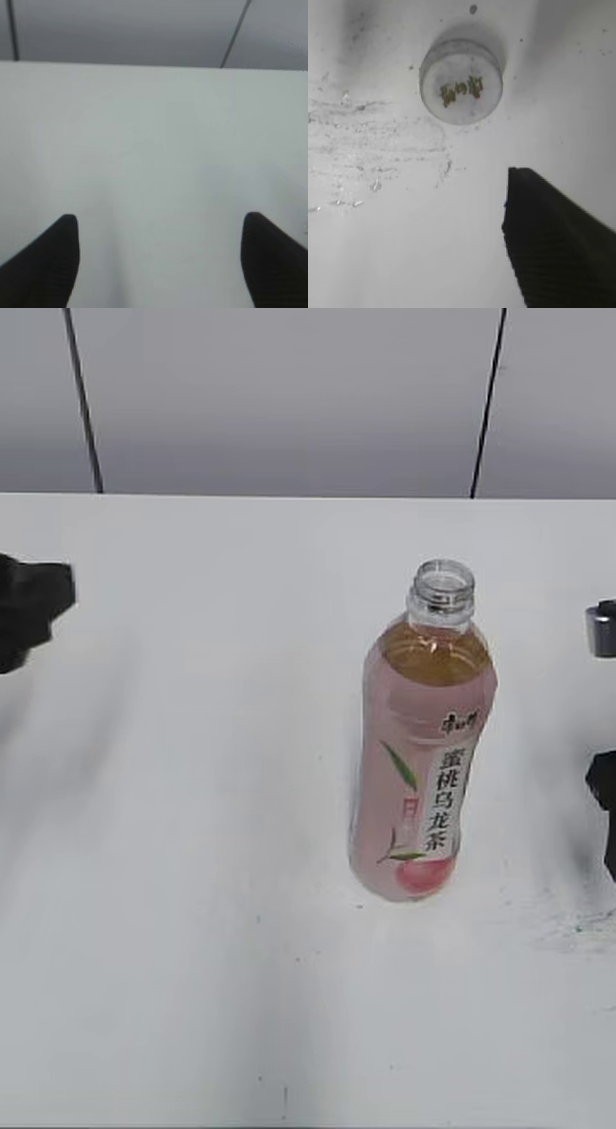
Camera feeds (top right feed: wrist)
Needed: the hand-frame displacement taking the fingertips to the cap at pixel x=462, y=81.
[A] 22 millimeters to the right; 24 millimeters down; 35 millimeters forward [B] 22 millimeters to the right; 24 millimeters up; 35 millimeters forward [C] 22 millimeters to the left; 24 millimeters down; 35 millimeters forward [D] 22 millimeters to the left; 24 millimeters up; 35 millimeters forward
Answer: B
